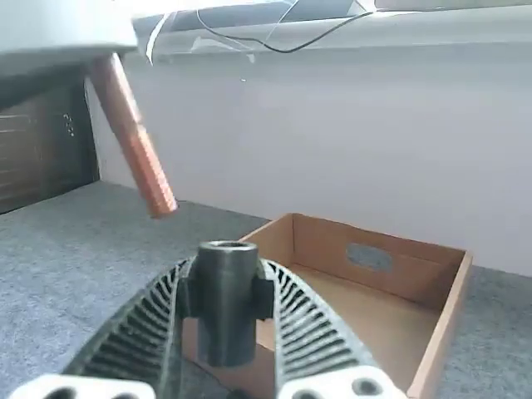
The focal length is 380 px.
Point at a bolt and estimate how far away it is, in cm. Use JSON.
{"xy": [132, 137], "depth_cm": 12.0}
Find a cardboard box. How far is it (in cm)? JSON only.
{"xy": [332, 242], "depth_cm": 42.6}
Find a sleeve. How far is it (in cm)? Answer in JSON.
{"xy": [223, 303], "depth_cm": 11.0}
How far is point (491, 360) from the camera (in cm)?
30.7
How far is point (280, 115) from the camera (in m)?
0.540
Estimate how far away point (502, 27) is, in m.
0.333
